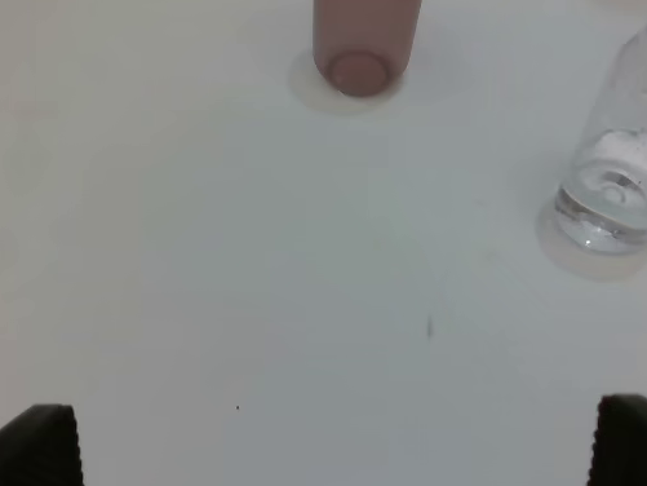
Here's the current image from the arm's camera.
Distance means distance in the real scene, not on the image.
The distance from the spot at column 147, row 433 to the spot at column 58, row 73 is 25.7 centimetres.
The depth at the spot at column 147, row 48 is 51.5 centimetres.
The distance from the camera to the spot at column 129, row 74 comes out to 49.8 centimetres.
The estimated distance from the spot at column 249, row 167 to the spot at column 261, row 109 is 5.0 centimetres.
Looking at the spot at column 147, row 433 and the spot at column 58, row 73, the one further back is the spot at column 58, row 73.
The Euclidean distance from the spot at column 594, row 34 to the spot at column 129, row 74 measures 31.5 centimetres.
